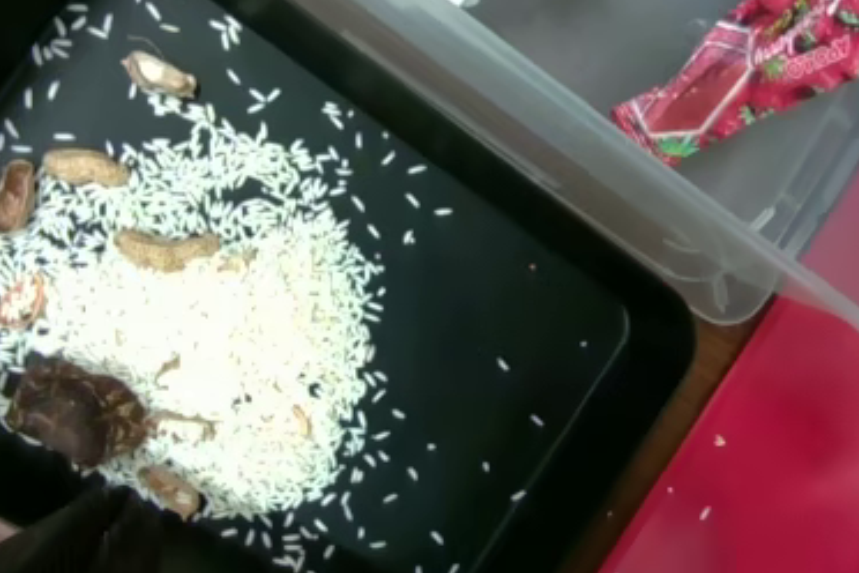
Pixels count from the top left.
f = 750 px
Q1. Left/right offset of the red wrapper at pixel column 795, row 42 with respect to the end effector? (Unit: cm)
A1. right by 12 cm

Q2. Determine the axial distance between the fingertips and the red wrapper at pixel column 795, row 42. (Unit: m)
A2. 0.26 m

